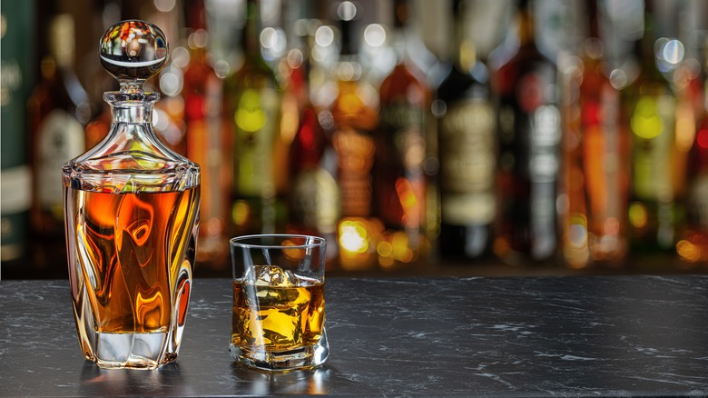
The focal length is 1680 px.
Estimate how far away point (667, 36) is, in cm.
220.8
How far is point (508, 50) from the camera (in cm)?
217.7
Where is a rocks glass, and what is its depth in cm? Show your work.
Pixel: (278, 302)
Edges: (276, 234), (280, 369)
Size in pixels = √((280 - 276)² + (369 - 234)²) = 135 px
Real size ≈ 8.7 cm
Distance = focal length · real size / size in pixels = 1680 · 8.7 / 135 = 108.3 cm
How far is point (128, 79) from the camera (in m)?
1.11
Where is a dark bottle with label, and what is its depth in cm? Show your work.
Pixel: (54, 135)
Edges: (44, 264), (63, 14)
Size in pixels = √((63 - 44)² + (264 - 14)²) = 251 px
Real size ≈ 31.6 cm
Distance = focal length · real size / size in pixels = 1680 · 31.6 / 251 = 211.5 cm
